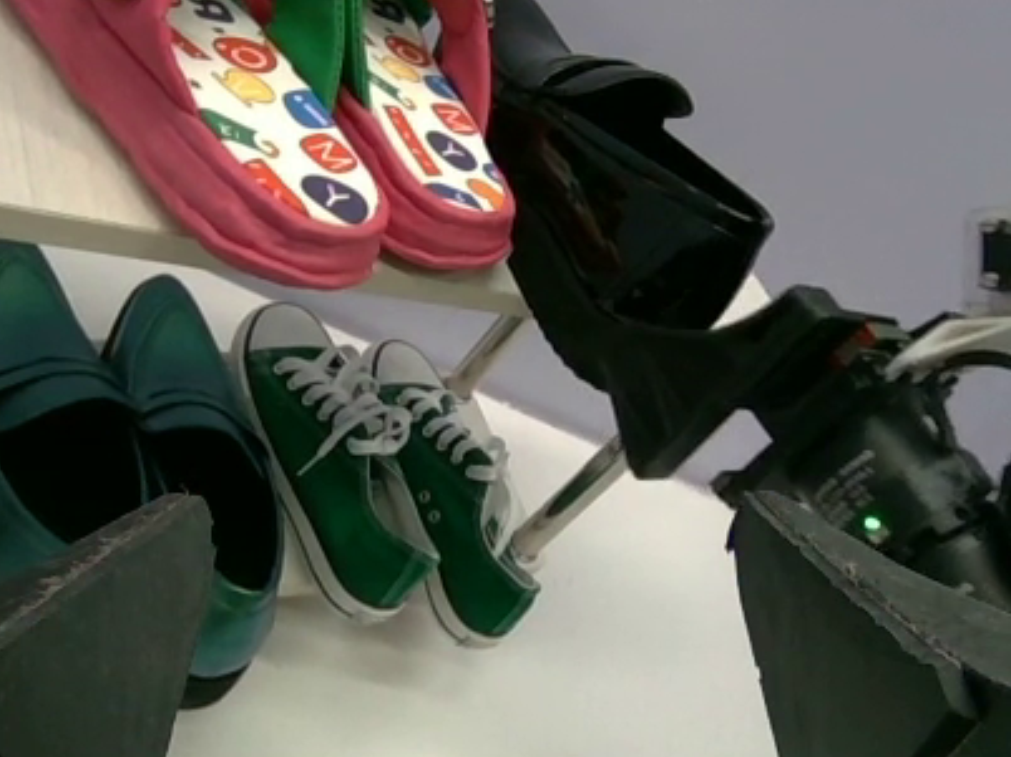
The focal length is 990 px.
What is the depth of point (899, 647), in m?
0.088
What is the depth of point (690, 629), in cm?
93.6
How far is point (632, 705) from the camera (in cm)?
83.0
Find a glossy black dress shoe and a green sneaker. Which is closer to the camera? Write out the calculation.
Glossy black dress shoe: at (635, 232), depth ≈ 42.9 cm
Green sneaker: at (456, 464), depth ≈ 70.3 cm
Comparison: 42.9 < 70.3
Answer: glossy black dress shoe
